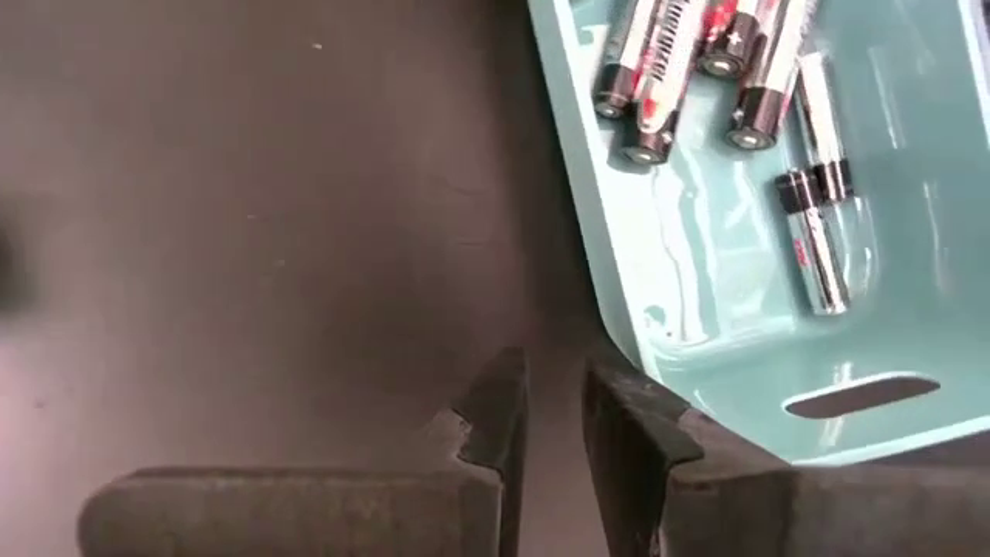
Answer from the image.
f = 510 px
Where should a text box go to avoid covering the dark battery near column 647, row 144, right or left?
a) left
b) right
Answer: a)
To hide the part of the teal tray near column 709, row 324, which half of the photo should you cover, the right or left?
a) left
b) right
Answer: b)
